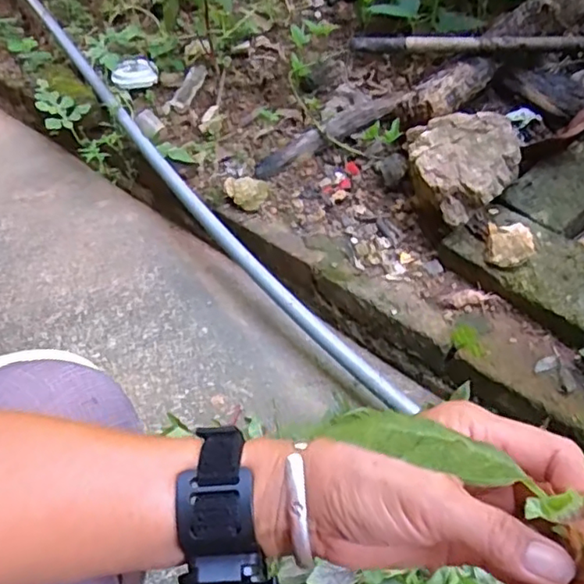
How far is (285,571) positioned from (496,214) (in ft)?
1.809

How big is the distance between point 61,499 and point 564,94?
95.7cm

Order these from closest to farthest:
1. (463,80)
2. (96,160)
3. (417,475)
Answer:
(417,475) → (463,80) → (96,160)

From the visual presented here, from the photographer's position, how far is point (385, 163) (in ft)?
3.179

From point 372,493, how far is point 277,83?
3.363 ft

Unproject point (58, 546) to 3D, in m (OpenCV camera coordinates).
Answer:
(-0.104, 0.114, 0.268)

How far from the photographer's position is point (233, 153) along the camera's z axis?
1.081 m

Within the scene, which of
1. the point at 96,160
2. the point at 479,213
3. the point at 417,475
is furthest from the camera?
the point at 96,160

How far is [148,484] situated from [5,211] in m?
1.028

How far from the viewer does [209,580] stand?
279 millimetres

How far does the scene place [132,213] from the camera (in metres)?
1.161

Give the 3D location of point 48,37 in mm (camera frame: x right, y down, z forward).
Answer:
(-581, -609, 1410)

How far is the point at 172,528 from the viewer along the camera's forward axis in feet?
0.904

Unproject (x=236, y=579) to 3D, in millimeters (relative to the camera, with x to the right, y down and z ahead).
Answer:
(-25, 132, 279)

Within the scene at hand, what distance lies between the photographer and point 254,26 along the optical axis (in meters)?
1.262

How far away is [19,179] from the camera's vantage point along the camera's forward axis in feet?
3.987

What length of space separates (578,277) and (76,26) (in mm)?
1268

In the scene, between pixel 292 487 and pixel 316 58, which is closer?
pixel 292 487

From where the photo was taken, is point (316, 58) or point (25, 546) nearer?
point (25, 546)

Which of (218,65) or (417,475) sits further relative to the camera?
(218,65)

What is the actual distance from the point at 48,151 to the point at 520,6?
0.973 m

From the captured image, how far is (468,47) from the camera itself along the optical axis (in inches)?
38.42

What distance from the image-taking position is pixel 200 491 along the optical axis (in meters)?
0.276
